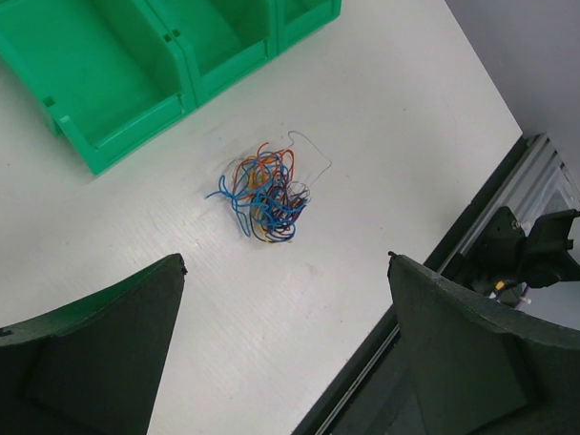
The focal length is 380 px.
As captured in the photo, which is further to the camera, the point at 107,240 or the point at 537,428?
the point at 107,240

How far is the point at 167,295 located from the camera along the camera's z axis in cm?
12.9

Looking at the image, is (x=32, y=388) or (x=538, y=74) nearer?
(x=32, y=388)

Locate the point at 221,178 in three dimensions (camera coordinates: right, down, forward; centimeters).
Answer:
(-7.5, -4.2, 41.3)

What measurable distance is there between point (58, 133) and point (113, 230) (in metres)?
0.101

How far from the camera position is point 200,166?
40.5 centimetres

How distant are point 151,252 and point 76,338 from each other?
0.311m

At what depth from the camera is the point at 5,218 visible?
1.051ft

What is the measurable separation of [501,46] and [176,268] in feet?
2.465

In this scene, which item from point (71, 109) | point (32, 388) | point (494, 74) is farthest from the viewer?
point (494, 74)

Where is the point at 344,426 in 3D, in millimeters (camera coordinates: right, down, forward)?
(65, 247, 437)

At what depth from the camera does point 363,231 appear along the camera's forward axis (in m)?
0.491

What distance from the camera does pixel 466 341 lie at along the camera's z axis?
0.085 m

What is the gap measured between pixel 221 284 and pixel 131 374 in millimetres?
301

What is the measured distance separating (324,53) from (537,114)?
46.6 cm

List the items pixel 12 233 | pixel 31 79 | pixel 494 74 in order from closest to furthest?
1. pixel 31 79
2. pixel 12 233
3. pixel 494 74

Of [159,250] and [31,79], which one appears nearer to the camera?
[31,79]

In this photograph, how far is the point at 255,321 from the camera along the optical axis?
1.342ft

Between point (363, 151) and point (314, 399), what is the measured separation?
31.8 centimetres

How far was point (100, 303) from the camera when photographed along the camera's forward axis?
0.305 ft

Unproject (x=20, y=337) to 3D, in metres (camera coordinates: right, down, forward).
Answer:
(-0.051, 0.023, 0.069)

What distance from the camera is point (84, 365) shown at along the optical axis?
7.7cm

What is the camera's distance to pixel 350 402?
1.471ft
